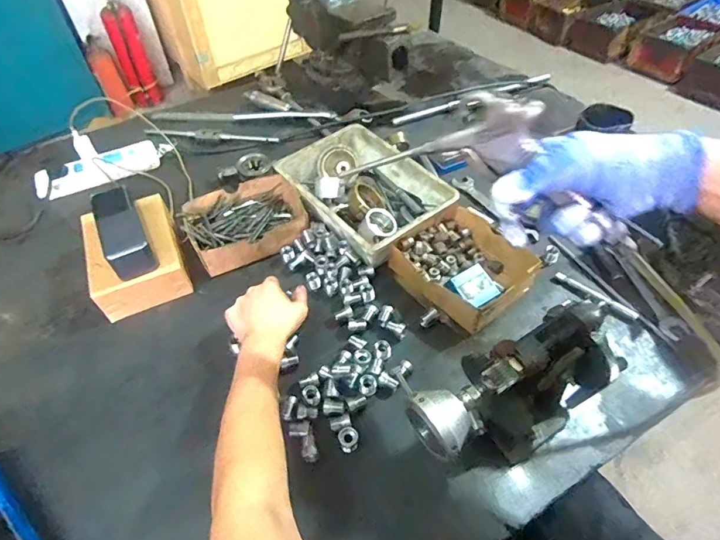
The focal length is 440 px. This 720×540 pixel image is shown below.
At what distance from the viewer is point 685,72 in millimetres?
2181

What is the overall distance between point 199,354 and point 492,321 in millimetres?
392

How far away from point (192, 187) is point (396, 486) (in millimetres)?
601

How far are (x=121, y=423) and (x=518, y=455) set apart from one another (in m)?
0.453

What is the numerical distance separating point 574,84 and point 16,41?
247.8 centimetres

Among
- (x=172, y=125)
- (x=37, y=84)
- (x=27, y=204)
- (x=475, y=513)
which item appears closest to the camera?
(x=475, y=513)

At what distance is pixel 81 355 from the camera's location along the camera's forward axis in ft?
1.805

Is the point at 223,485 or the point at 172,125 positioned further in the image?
the point at 172,125

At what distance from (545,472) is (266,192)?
553mm

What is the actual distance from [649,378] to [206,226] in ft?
2.032

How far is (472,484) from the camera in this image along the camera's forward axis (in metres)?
0.451

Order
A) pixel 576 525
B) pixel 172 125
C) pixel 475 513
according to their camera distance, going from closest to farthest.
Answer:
pixel 475 513 < pixel 576 525 < pixel 172 125

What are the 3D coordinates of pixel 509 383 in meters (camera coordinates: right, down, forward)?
(0.117, 0.089, 0.348)

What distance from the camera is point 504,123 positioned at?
33.0 cm

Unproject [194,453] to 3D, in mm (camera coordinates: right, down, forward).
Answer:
(-196, 217, 506)

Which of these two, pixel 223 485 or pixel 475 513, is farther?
pixel 475 513

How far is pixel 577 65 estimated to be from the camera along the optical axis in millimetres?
2187

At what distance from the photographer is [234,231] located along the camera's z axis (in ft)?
2.172

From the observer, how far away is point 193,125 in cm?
89.2

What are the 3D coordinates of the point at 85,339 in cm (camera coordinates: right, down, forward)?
(-36.6, 9.3, 56.7)

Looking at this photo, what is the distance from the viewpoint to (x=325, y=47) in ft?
3.306

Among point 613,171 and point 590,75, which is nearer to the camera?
point 613,171

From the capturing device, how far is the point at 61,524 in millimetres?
423
